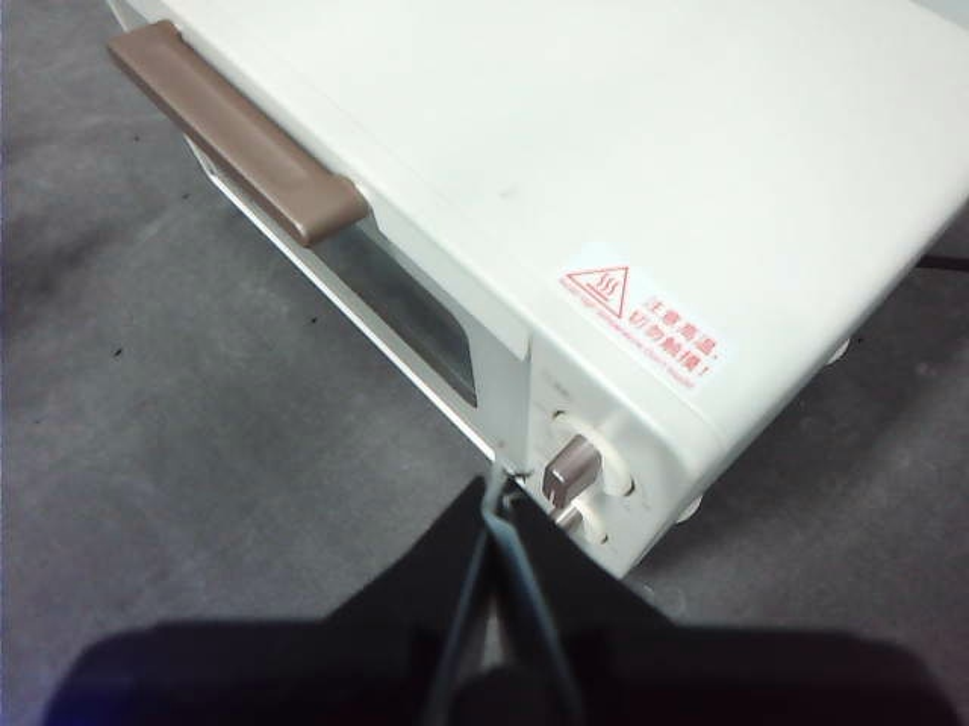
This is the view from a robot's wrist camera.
Edge to edge, the bar handle located at x=314, y=203 spans twenty-six millimetres.
distance from the cream-white boxy oven located at x=621, y=215 to the bar handle located at x=314, y=203 is roughly one hundred six millimetres
